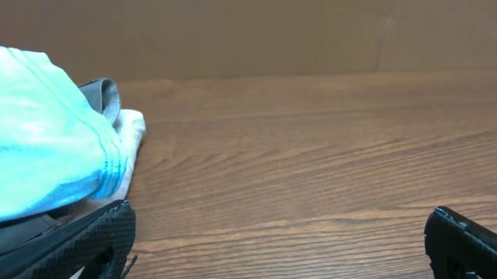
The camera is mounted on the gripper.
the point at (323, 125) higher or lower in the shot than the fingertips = higher
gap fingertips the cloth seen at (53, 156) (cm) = 18.9
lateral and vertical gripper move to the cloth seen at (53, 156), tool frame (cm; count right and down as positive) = [-15.4, 4.6]
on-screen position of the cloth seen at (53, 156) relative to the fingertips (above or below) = above
